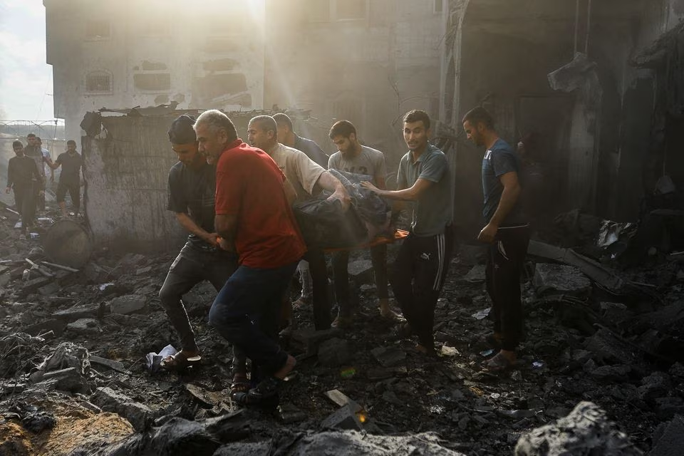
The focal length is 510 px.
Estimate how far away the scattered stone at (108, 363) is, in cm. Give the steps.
Opposite edges: (89, 357), (126, 369)
Physical size ≈ 37.8 cm
Apparent size = sqrt((126 - 89)^2 + (369 - 357)^2) = 39 px
Distance = focal length * physical size / apparent size = 510 * 37.8 / 39 = 494.3 cm
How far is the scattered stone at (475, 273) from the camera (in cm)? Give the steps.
Opposite edges: (463, 278), (485, 278)
Physical size ≈ 34.5 cm
Apparent size = 485 - 463 = 22 px
Distance = focal length * physical size / apparent size = 510 * 34.5 / 22 = 799.8 cm
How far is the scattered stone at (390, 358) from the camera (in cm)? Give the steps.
Opposite edges: (372, 355), (406, 355)
Physical size ≈ 31.2 cm
Apparent size = 406 - 372 = 34 px
Distance = focal length * physical size / apparent size = 510 * 31.2 / 34 = 468.0 cm
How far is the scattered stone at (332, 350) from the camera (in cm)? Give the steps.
Opposite edges: (317, 352), (351, 352)
Physical size ≈ 31.2 cm
Apparent size = 351 - 317 = 34 px
Distance = focal length * physical size / apparent size = 510 * 31.2 / 34 = 468.0 cm
